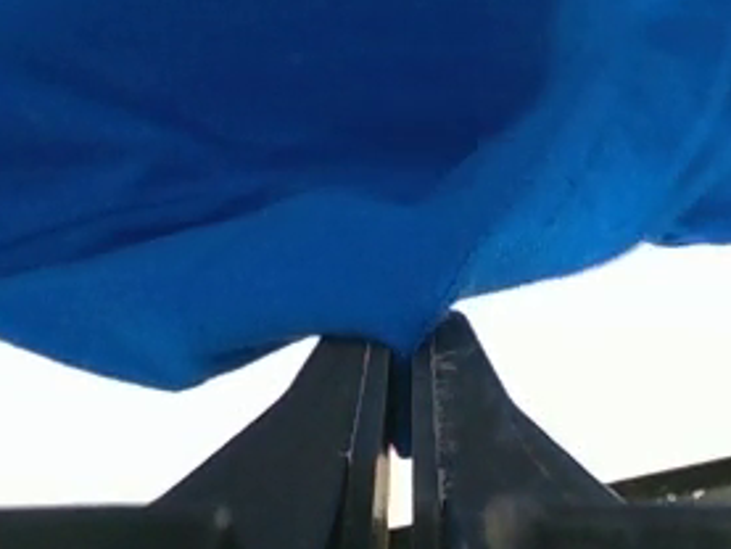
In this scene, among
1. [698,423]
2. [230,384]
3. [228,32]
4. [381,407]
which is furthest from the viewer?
[698,423]

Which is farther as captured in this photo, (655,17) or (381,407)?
(655,17)

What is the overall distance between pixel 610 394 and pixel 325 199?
12.0 cm

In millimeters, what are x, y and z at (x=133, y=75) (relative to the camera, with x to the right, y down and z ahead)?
(-54, -47, 267)

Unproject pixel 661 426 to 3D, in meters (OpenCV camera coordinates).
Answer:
(0.092, 0.047, 0.356)

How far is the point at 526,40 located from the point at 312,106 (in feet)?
0.182

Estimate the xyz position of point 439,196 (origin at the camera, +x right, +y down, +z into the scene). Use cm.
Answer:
(1.9, -2.0, 28.9)

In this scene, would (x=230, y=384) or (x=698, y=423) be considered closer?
(x=230, y=384)

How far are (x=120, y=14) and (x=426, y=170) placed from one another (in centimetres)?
8.4

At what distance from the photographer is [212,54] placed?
0.268m

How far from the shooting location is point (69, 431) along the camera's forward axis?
31.5 centimetres

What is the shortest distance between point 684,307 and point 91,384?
0.558 feet

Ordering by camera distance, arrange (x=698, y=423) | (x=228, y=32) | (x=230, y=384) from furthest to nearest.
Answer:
(x=698, y=423) → (x=230, y=384) → (x=228, y=32)

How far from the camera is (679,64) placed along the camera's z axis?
280mm

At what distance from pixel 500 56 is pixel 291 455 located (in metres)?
0.203

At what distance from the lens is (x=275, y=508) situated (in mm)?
81

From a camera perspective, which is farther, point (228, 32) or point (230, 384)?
point (230, 384)

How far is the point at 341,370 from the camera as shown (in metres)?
0.114

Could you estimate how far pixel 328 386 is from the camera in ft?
0.360

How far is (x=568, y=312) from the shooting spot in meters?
0.327

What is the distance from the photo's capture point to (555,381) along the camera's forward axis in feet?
1.114

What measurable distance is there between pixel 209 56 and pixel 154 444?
4.49 inches

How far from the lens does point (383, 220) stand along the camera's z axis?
274 mm
